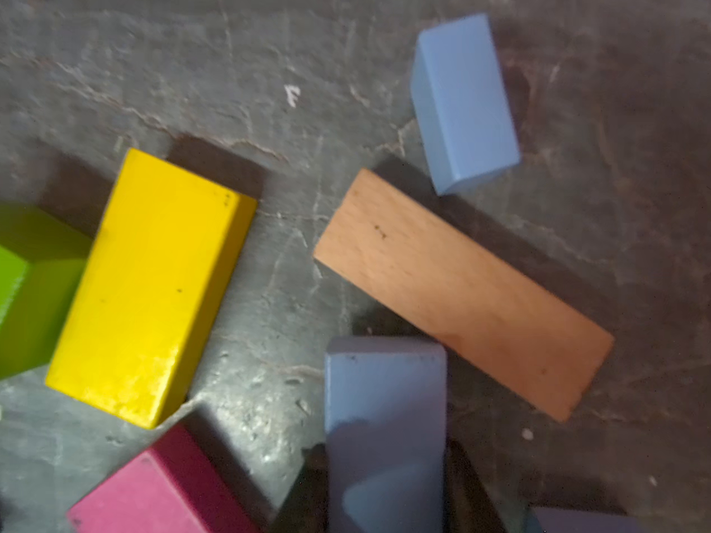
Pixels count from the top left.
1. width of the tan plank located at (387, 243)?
0.9 inches
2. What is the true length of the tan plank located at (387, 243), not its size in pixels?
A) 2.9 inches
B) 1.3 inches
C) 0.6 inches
A) 2.9 inches
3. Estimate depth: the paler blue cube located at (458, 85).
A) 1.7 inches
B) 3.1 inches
B) 3.1 inches
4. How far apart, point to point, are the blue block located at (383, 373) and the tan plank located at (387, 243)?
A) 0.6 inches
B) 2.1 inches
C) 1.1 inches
C) 1.1 inches
